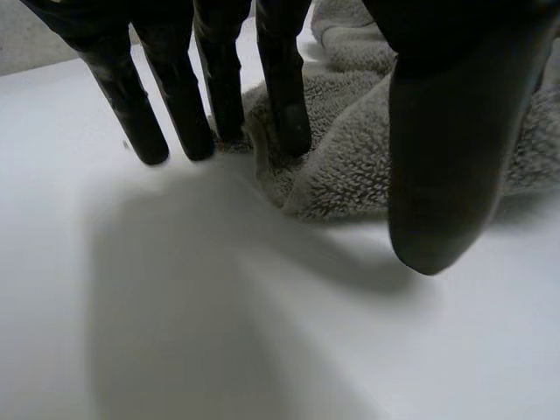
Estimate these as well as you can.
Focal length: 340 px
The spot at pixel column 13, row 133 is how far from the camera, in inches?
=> Somewhere near 13.4 inches.
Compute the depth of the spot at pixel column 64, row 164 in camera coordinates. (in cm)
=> Somewhere near 28.9 centimetres.
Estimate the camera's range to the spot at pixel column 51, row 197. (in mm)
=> 255 millimetres or so.
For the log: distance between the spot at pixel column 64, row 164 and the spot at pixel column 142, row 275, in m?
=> Somewhere around 0.157 metres.
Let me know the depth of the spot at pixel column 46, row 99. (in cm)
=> I'd estimate 40.5 centimetres.
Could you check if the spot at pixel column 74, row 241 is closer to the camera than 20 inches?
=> Yes.
